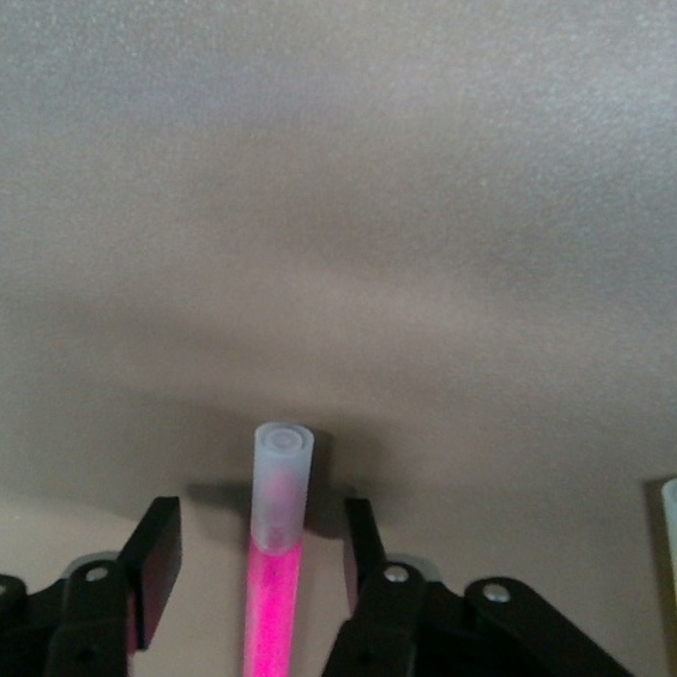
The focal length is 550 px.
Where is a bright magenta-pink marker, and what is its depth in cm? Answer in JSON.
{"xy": [282, 459], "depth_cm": 13.5}
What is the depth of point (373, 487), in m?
0.144
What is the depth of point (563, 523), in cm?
14.2
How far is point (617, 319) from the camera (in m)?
0.116
